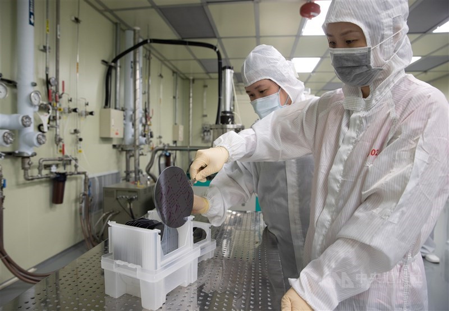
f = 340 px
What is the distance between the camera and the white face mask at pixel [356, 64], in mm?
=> roughly 823 mm
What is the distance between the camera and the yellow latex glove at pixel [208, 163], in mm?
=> roughly 931 mm
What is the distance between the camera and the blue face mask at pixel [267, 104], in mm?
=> roughly 1222 mm
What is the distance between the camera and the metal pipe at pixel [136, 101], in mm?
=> roughly 2675 mm
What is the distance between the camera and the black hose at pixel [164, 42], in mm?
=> roughly 2549 mm
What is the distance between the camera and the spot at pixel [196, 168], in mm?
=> roughly 923 mm
